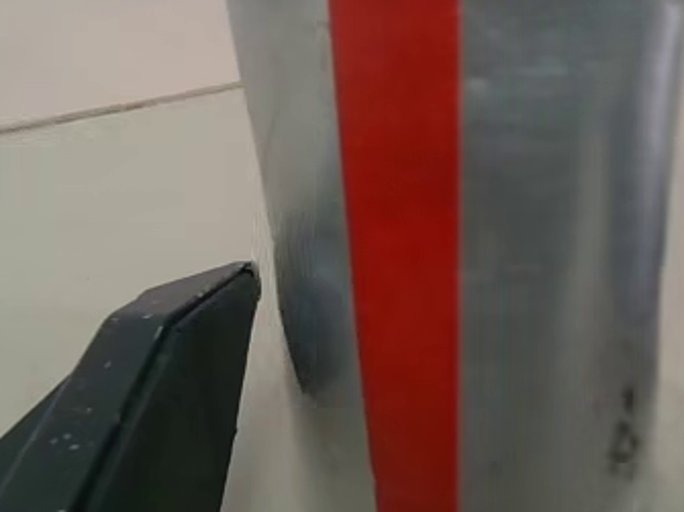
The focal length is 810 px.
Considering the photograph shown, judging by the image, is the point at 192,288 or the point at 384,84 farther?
the point at 192,288

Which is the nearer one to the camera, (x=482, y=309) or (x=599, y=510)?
(x=482, y=309)

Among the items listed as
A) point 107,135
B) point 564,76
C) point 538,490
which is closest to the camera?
point 564,76

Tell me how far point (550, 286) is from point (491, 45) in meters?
0.02

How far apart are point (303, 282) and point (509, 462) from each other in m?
0.03

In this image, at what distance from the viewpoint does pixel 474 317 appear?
7.5 cm

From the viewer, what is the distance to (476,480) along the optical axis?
87 mm

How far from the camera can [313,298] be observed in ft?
0.26

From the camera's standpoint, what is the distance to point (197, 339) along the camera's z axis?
8.3 cm

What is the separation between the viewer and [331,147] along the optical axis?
0.228 ft

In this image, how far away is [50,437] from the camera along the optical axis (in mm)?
67

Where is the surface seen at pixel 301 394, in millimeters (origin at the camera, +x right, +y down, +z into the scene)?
(-4, 16, 94)

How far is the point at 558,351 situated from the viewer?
79 mm

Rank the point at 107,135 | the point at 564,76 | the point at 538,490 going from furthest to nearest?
the point at 107,135, the point at 538,490, the point at 564,76

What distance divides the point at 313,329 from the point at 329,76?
2.7 centimetres

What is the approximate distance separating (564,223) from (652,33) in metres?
0.02

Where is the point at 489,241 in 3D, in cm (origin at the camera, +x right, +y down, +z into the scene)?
(1.3, -0.1, 6.9)

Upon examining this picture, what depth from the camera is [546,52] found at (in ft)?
0.20

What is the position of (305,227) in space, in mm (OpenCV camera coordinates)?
(-3, -3, 75)

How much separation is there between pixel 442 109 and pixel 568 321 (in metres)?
0.03

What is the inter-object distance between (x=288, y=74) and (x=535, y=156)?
0.02 metres

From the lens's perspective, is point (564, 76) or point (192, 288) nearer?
point (564, 76)

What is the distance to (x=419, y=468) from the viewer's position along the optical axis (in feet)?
0.29
